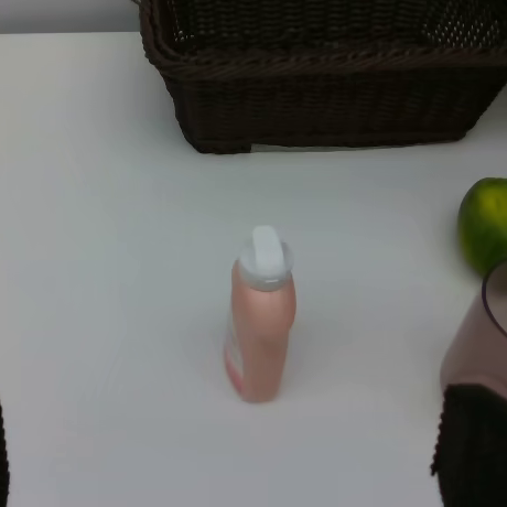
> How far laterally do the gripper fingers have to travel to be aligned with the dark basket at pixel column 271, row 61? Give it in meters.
Right: 0.045 meters.
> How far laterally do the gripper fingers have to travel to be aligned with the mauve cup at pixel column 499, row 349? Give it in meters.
Right: 0.144 meters.
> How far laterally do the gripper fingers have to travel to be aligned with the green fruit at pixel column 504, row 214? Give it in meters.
Right: 0.193 meters.
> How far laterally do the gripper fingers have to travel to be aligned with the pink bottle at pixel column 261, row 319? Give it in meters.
Right: 0.028 meters.
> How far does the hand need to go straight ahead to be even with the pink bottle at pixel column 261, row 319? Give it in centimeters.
19.7 centimeters.
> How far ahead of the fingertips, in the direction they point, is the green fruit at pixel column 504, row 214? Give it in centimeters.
30.6 centimeters.
